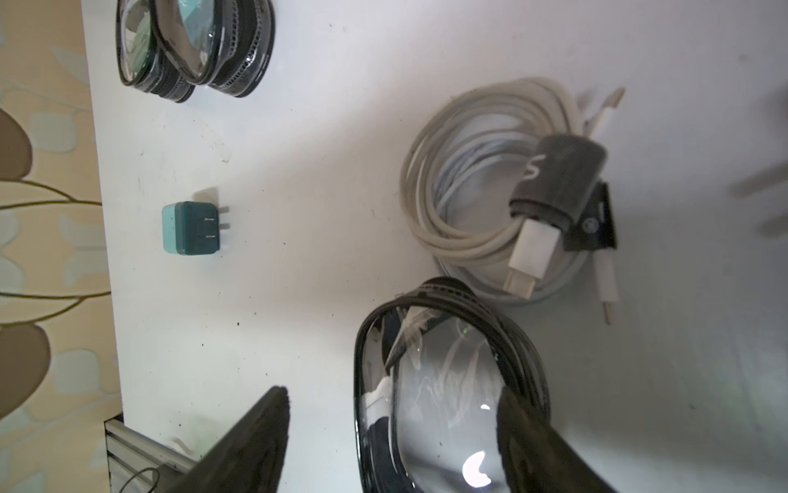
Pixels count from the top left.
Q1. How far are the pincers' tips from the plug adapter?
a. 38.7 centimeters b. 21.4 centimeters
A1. b

